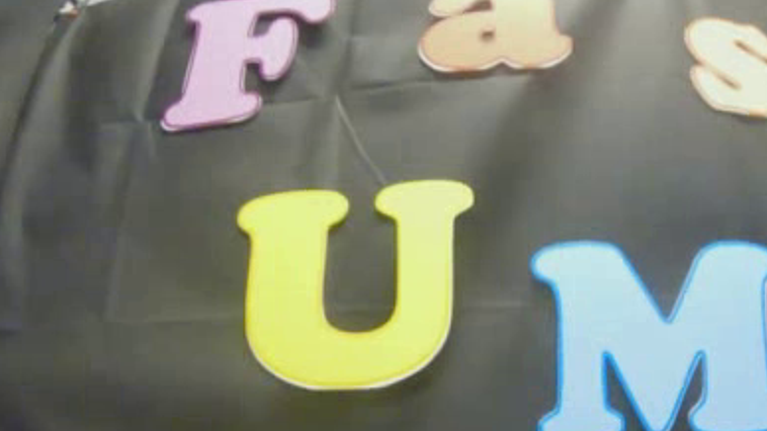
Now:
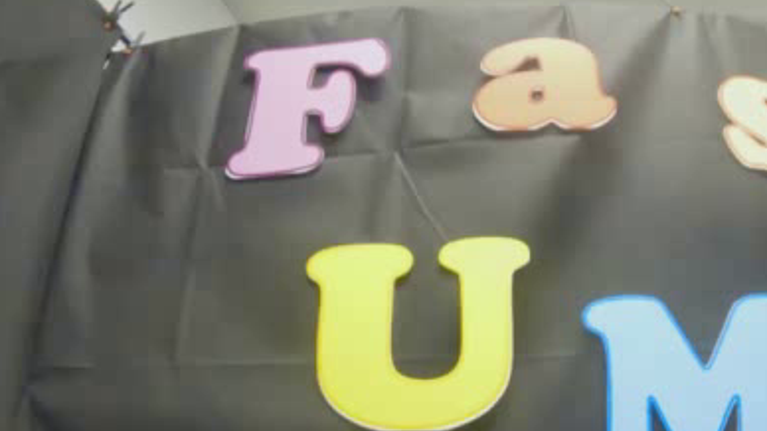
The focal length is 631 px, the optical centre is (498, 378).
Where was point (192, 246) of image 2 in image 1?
[125, 201]
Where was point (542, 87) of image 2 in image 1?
[493, 28]
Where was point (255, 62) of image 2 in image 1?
[197, 14]
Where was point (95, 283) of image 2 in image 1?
[30, 244]
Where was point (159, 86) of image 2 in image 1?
[101, 43]
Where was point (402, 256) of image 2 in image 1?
[337, 201]
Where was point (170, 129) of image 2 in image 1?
[110, 85]
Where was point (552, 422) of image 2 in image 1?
[498, 379]
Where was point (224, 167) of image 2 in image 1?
[160, 119]
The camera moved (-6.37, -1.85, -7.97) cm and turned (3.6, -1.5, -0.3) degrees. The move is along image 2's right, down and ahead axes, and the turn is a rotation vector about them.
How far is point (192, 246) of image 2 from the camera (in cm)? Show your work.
Same point in image 1: (125, 201)
Lens distortion: too large to triangulate
Depth by eye ≈ 105.5 cm
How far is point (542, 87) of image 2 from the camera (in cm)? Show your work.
Same point in image 1: (493, 28)
Lens distortion: too large to triangulate
Depth by eye ≈ 114.8 cm
